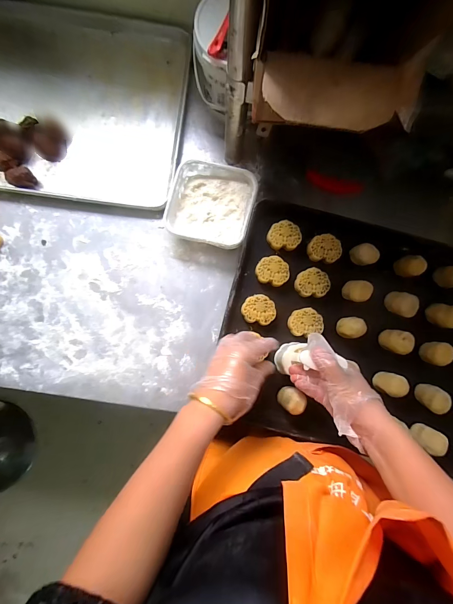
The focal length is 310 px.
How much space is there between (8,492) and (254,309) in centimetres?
149.2

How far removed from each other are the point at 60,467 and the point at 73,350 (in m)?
1.12

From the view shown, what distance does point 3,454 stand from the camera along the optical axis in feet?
4.13

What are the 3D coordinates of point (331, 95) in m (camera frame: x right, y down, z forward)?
(0.114, -0.224, 0.340)

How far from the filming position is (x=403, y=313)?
54.8 cm

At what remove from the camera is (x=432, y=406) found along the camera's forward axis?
535 millimetres

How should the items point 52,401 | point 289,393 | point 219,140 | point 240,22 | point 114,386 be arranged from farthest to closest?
1. point 52,401
2. point 219,140
3. point 114,386
4. point 289,393
5. point 240,22

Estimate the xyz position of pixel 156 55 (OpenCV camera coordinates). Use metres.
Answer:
(-0.153, -0.540, 0.686)

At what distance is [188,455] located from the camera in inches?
14.58

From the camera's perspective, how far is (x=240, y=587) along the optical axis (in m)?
0.21

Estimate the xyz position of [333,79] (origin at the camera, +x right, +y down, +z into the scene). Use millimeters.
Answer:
(116, -242, 341)

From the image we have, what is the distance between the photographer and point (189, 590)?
8.04 inches

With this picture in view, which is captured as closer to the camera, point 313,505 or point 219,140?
point 313,505

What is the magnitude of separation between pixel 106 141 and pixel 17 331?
0.43 meters

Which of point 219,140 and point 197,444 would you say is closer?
point 197,444

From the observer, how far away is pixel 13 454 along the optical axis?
129.8cm

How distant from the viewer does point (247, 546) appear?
239 millimetres

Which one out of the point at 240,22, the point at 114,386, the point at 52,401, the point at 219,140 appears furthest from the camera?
the point at 52,401

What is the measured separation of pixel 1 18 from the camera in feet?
2.19

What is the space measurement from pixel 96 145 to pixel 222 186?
0.959ft

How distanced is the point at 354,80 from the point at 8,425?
1554 mm

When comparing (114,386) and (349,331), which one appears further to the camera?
(114,386)

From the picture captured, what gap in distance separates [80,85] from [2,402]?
131.6 cm
